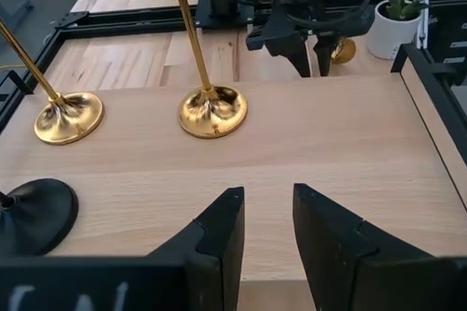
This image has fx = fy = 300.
Suppose the gold candlesticks at (211, 107) gets towed away from the black candlestick at (32, 215). Which side of the gold candlesticks at (211, 107) is at the back, right or left? Format: JSON
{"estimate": "left"}
To widen the gap between the gold candlesticks at (211, 107) and the black candlestick at (32, 215) by nudging only the black candlestick at (32, 215), which side of the black candlestick at (32, 215) do you touch, left or right, in the camera's view? Format: JSON
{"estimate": "right"}
